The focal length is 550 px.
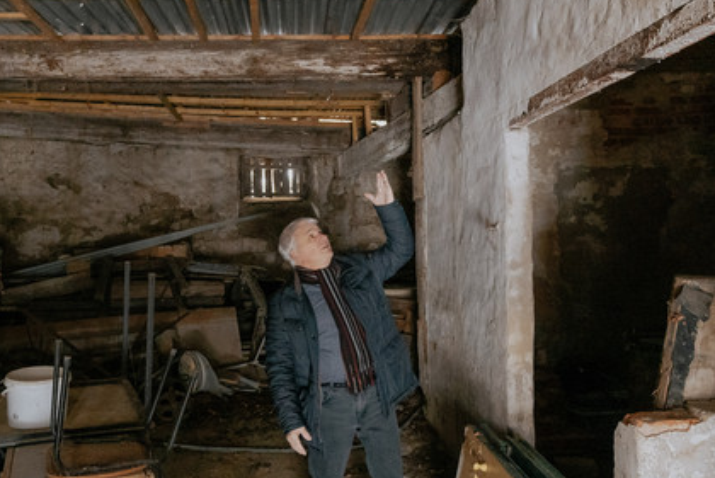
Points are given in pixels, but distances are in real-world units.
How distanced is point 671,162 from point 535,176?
118 centimetres

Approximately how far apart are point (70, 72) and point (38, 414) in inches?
113

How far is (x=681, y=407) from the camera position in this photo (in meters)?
2.40

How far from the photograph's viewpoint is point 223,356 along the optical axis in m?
5.39

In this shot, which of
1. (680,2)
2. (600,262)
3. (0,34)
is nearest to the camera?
(680,2)

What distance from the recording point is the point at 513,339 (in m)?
2.98

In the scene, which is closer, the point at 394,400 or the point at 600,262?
the point at 394,400

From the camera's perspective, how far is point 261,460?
4088 millimetres

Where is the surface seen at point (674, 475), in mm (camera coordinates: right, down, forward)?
(1255, 965, 2323)

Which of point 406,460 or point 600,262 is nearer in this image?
point 406,460

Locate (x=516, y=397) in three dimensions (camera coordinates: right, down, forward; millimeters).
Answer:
(813, 847, 2972)

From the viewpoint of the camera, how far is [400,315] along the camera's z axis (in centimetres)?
573

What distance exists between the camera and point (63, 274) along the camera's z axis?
5973mm

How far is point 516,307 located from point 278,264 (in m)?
4.89

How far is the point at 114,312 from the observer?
5.38m

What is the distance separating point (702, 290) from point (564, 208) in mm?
2703

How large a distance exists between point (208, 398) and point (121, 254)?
2220mm

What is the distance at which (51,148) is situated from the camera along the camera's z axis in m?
6.59

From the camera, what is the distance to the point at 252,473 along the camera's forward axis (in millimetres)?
3889

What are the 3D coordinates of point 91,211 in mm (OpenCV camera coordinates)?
(-3438, -331, 6768)

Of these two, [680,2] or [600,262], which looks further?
[600,262]

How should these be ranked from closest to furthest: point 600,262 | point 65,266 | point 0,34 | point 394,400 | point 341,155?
point 394,400, point 0,34, point 600,262, point 65,266, point 341,155

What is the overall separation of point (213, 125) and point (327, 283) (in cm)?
497
